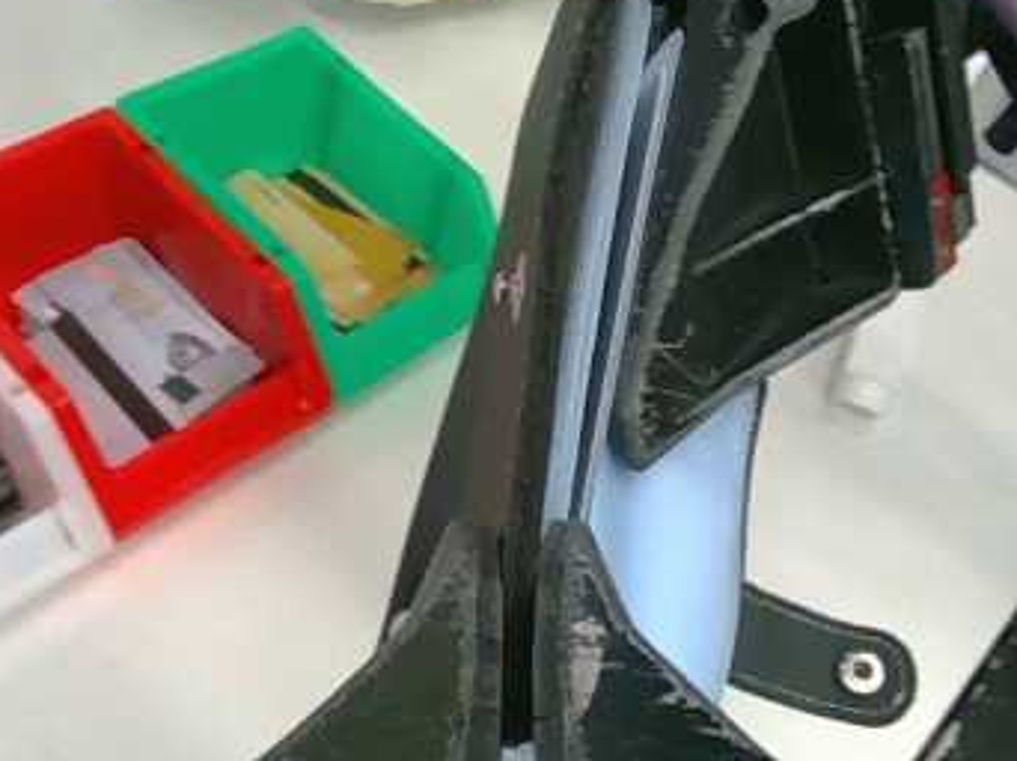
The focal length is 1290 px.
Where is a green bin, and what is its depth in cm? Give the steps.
Location: (272, 108)
Opposite edges: (232, 56), (446, 334)
Apparent size = sqrt((446 - 232)^2 + (334 - 56)^2) = 351 px
Real size: about 18.0 cm
Depth = focal length * real size / apparent size = 1290 * 18.0 / 351 = 66.2 cm
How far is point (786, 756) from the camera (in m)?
0.571
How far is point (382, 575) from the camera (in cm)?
58.1
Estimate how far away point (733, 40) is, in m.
0.223
